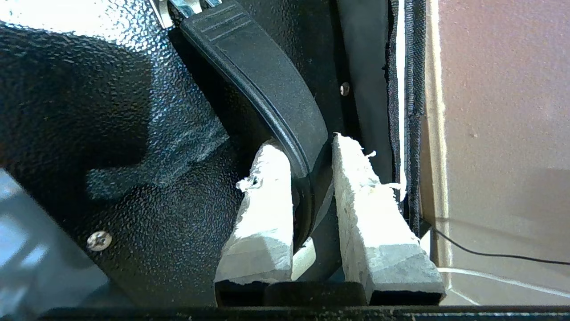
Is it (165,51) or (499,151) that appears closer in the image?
(165,51)

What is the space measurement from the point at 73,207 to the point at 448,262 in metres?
0.53

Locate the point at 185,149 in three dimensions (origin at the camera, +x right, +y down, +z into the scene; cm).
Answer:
(-5.1, -0.6, 14.4)

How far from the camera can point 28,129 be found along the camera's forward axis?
3.96 inches

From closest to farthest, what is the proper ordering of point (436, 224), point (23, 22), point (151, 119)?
point (23, 22)
point (151, 119)
point (436, 224)

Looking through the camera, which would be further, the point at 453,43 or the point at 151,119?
the point at 453,43

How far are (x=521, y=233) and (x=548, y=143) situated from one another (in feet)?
0.43

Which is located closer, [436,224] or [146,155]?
[146,155]

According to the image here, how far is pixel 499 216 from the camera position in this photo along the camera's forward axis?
14.49 inches

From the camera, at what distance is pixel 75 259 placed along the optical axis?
0.398ft

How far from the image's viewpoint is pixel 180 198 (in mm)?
149

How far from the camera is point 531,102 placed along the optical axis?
284 millimetres

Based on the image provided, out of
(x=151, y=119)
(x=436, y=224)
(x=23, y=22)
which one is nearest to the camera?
(x=23, y=22)

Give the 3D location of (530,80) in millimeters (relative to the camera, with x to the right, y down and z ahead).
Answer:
(238, -78, 276)

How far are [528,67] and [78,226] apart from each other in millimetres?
374

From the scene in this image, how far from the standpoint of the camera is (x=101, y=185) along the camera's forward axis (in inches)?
4.79

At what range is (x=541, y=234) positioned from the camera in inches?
13.23

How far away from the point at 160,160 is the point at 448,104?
0.34m

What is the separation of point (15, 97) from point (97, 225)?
0.06 m

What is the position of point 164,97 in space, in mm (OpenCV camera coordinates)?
(-55, -28, 130)

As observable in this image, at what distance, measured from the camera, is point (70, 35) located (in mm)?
103

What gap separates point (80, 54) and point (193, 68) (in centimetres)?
4.4

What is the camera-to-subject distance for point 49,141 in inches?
4.15
